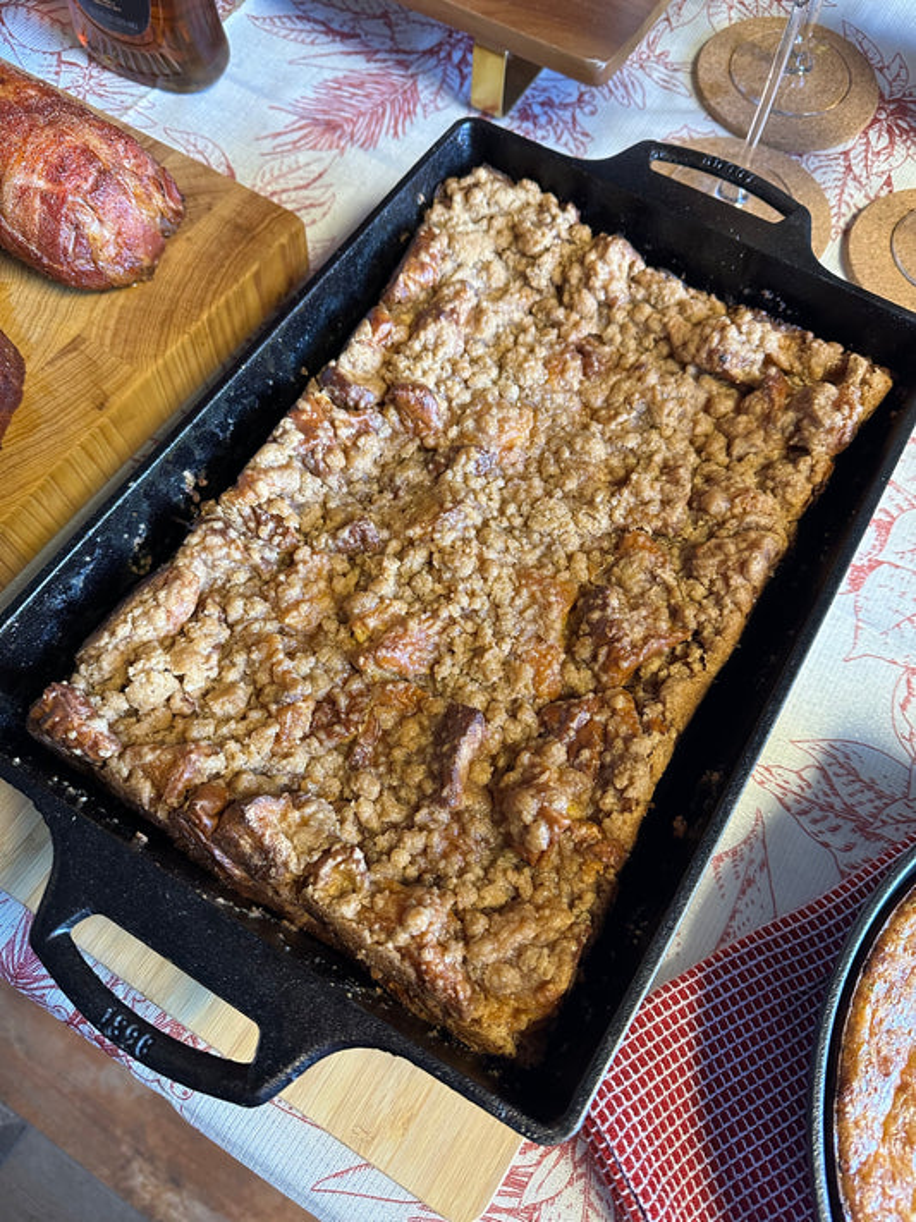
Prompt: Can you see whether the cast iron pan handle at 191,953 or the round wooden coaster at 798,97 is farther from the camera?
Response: the round wooden coaster

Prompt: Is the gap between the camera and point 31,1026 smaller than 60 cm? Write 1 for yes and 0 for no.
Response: 0

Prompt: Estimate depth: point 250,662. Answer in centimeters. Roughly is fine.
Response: 60 cm

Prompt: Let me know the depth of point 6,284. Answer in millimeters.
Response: 725 mm

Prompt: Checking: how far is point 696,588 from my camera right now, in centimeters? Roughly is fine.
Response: 61 cm

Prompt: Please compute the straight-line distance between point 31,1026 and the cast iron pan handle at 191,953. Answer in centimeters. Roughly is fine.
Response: 30 cm

